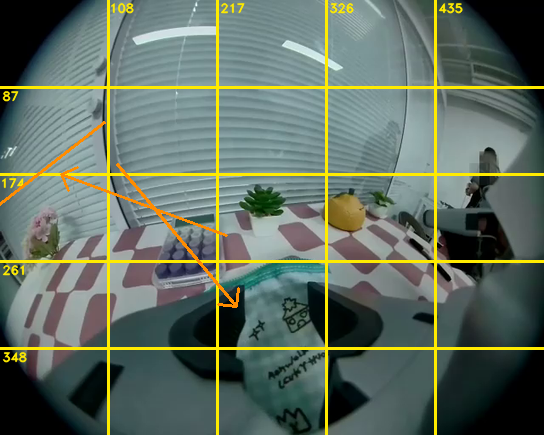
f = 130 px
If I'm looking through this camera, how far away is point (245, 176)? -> 0.295 m
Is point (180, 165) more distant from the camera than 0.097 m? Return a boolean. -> true
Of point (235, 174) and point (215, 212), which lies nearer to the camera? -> point (215, 212)
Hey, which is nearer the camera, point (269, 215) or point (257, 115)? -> point (269, 215)
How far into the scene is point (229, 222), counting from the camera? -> 0.264 m
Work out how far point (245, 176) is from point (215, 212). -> 0.114 m
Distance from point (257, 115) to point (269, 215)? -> 0.226 m
